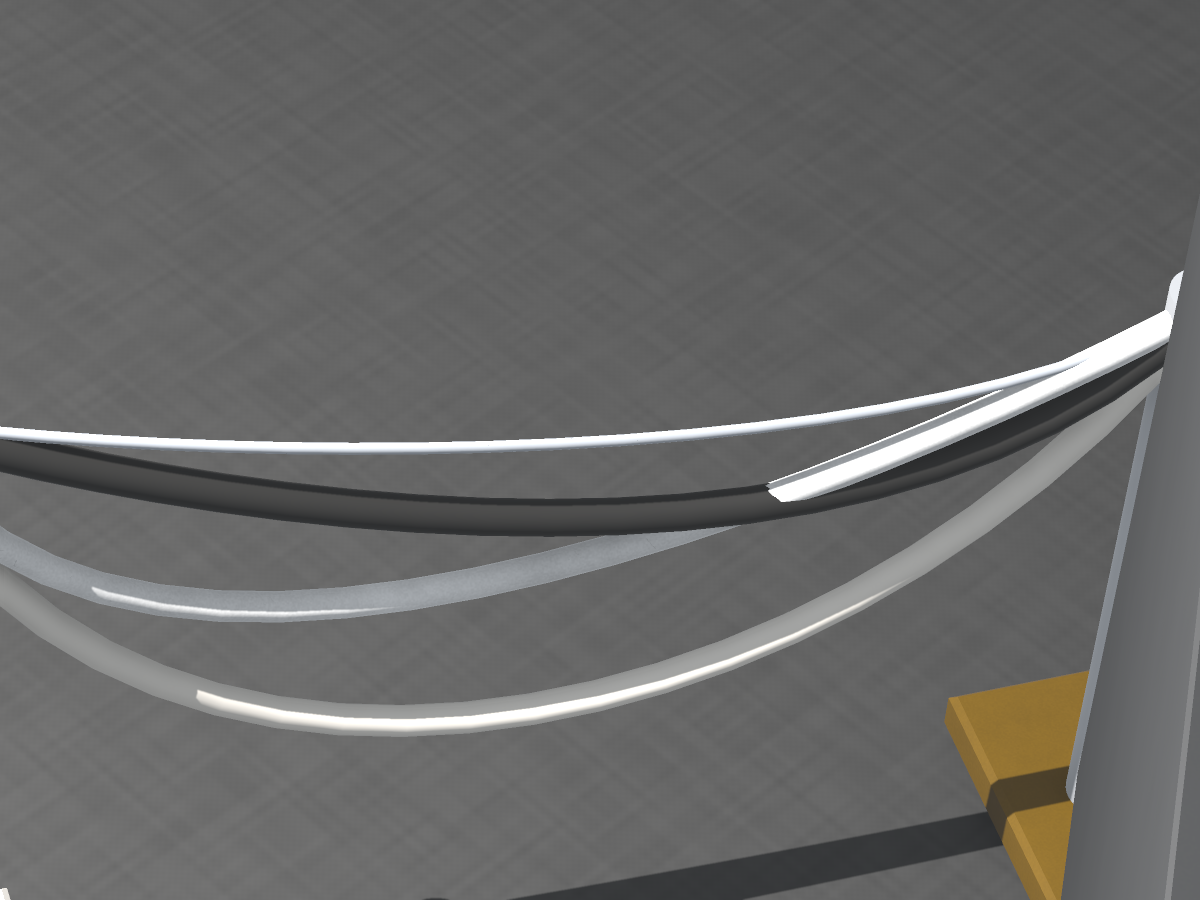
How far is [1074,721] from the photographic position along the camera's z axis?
4.853ft

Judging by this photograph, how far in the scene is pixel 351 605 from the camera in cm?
129.3

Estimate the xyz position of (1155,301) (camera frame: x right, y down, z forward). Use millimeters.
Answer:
(185, -50, 1635)

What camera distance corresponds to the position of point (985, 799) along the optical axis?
1.468m

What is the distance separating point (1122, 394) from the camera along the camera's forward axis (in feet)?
4.356

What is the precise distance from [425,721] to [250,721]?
5.2 cm

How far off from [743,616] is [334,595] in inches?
10.11

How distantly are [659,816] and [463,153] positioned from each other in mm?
298

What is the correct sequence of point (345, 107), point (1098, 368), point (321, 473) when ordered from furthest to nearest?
point (345, 107) → point (321, 473) → point (1098, 368)

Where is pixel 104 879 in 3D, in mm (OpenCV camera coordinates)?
(-144, 125, 1429)

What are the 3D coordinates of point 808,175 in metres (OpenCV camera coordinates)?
(0.071, -0.093, 1.668)

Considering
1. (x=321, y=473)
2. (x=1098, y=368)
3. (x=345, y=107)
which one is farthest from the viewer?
(x=345, y=107)

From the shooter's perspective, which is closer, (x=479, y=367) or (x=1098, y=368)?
(x=1098, y=368)

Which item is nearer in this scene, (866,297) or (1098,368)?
(1098,368)

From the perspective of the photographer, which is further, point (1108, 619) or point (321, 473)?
point (321, 473)

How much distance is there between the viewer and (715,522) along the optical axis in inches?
51.64

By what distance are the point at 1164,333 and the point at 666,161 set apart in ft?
1.245

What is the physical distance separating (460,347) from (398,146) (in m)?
0.099

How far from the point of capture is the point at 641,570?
1.532 metres

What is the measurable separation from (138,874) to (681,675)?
0.607ft

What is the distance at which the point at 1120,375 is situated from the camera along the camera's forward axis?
52.11 inches

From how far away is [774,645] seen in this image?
4.455ft

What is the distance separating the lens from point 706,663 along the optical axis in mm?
1356
